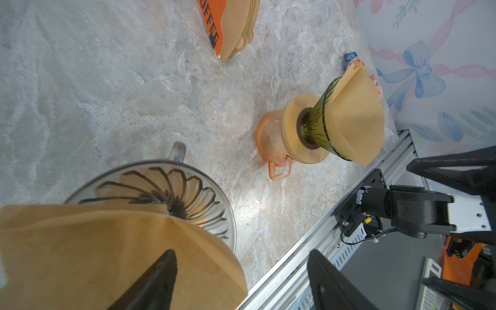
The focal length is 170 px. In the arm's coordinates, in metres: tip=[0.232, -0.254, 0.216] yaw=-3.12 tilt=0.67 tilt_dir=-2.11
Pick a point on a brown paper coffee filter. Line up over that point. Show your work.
Brown paper coffee filter: pixel (354, 112)
Spot straight below the gripper: (219, 233)
Error right in the image ≈ 0.184 m
Error up in the image ≈ 0.118 m
Image right, in the arm's axes = (cos(yaw), sin(yaw)) = (cos(-3.12), sin(-3.12)) = (-1.000, -0.022)
Image up, in the arm's axes = (-sin(yaw), cos(yaw)) = (0.022, -1.000)
Move = error right · image right + error up · image up = 0.184 · (-1.000, -0.022) + 0.118 · (0.022, -1.000) = (-0.181, -0.122) m
New position = tip + move = (0.232, -0.254) + (-0.181, -0.122) = (0.051, -0.376) m
Length of the move = √((-0.181)² + (-0.122)²) = 0.218 m
Lined up before the move (within 0.02 m)? 0.218 ≥ 0.02, so no
